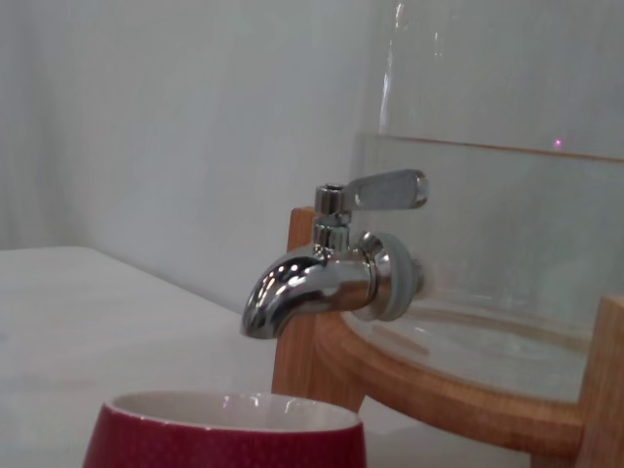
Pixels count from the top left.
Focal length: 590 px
Question: I'm trying to tell which is farther from the camera, the spot at pixel [347, 45] or the spot at pixel [372, 381].
Answer: spot at pixel [347, 45]

Question: Looking at this photo, would you say the spot at pixel [358, 58] is nearer to the camera than the spot at pixel [495, 409]?
Answer: No.

Question: Please tell me whether the spot at pixel [205, 342] or the spot at pixel [393, 400] is farther from the camera.
Answer: spot at pixel [205, 342]

Question: How far away from the viewer does the spot at pixel [574, 371] sit (centimetres)?
Answer: 19.9

